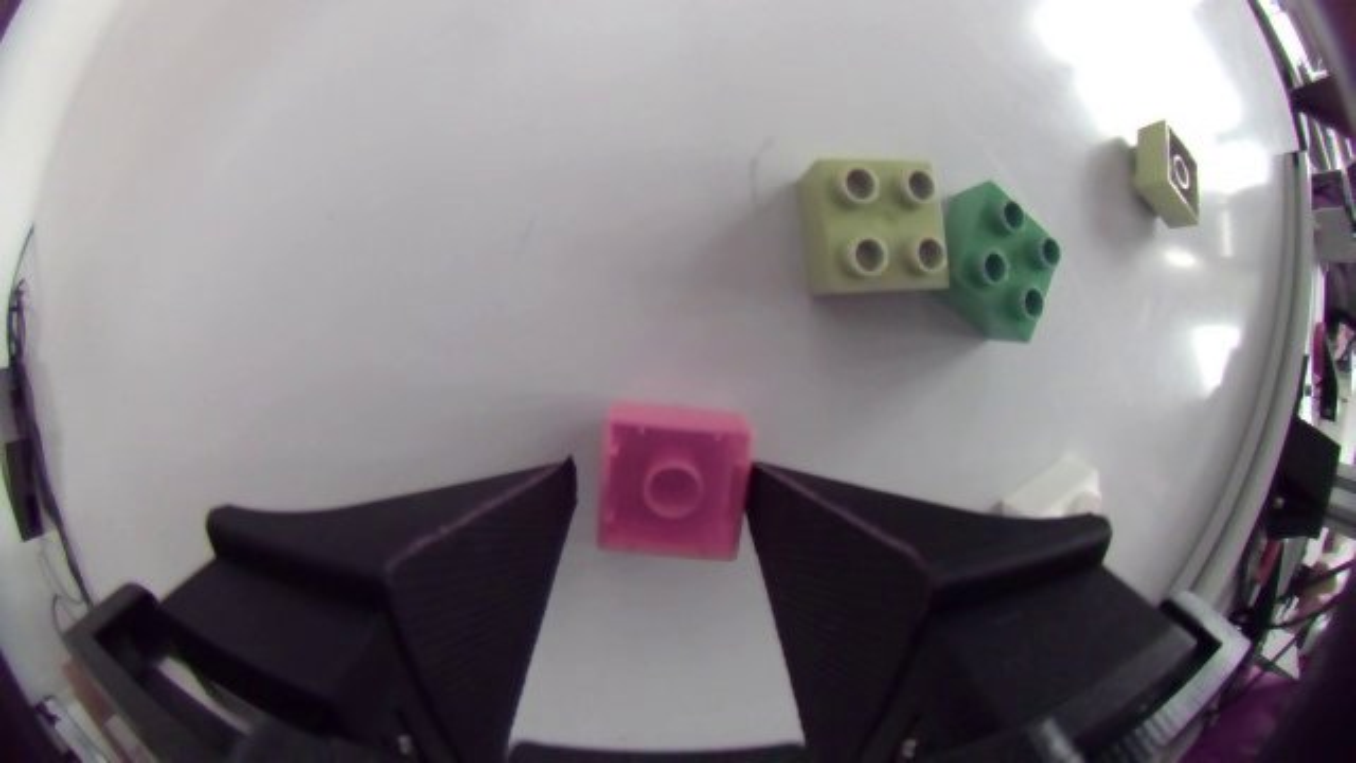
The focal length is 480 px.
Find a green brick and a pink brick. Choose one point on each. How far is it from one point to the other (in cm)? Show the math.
Green brick: pixel (873, 223), depth ≈ 9.8 cm
Pink brick: pixel (674, 448), depth ≈ 9.9 cm
Gap across the image ≈ 6.6 cm
Depth gap = 9.9 - 9.8 = 0.1 cm
Total distance = sqrt(gap across the image^2 + depth gap^2) = sqrt(6.6^2 + 0.1^2) = 6.6 cm
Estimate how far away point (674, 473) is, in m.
0.10
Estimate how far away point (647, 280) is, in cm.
12.0
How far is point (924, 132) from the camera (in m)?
0.12
